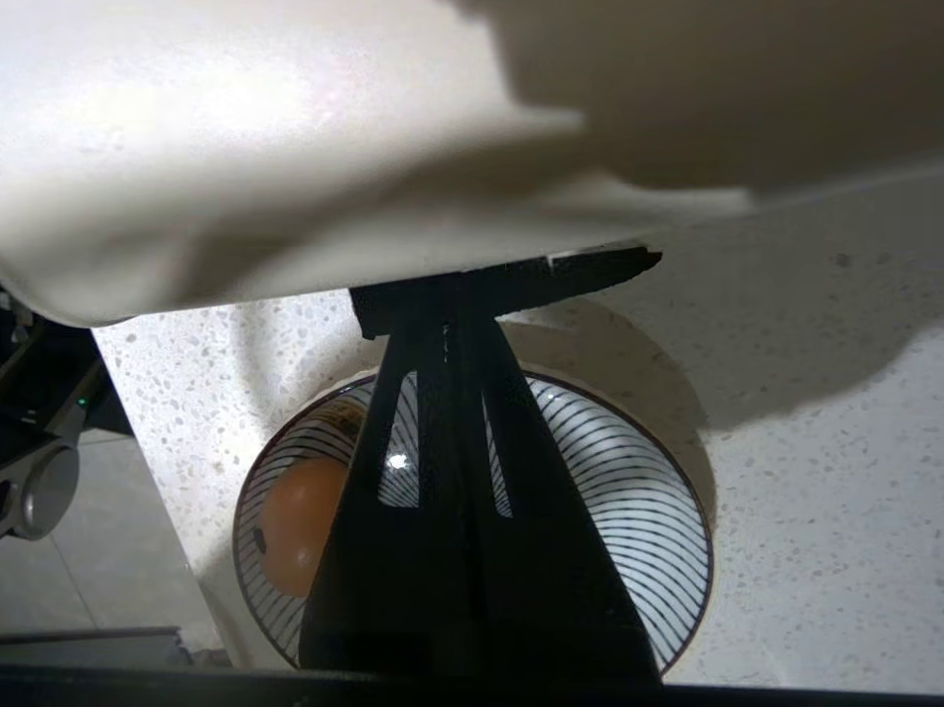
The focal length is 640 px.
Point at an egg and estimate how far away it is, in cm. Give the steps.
Pixel: (301, 505)
Edges: (274, 587), (315, 457)
Span in pixels = sqrt((315 - 274)^2 + (587 - 457)^2) = 136 px
Real span ≈ 5.2 cm
Depth = focal length * real span / span in pixels = 640 * 5.2 / 136 = 24.5 cm
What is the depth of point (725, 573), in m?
0.261
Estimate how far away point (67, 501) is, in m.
0.754
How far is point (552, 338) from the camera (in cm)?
23.3
